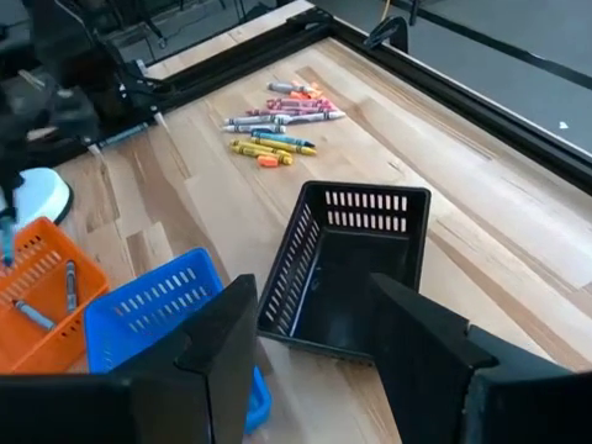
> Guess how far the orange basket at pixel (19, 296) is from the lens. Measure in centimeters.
~41.9 cm.
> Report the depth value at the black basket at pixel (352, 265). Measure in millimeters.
~368 mm.
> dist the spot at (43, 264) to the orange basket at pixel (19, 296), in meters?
~0.042 m.
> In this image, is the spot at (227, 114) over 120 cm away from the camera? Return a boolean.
False
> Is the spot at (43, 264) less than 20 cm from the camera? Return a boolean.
False
